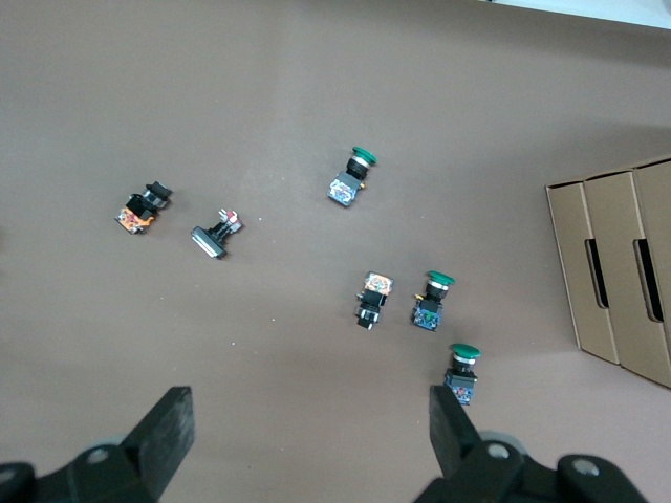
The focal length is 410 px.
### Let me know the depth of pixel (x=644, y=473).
About 58.9 centimetres.

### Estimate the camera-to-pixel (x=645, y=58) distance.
About 57.1 centimetres.

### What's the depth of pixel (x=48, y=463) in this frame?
About 59.0 centimetres.

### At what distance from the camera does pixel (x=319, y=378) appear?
About 58.6 centimetres.

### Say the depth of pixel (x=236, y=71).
About 57.3 centimetres.

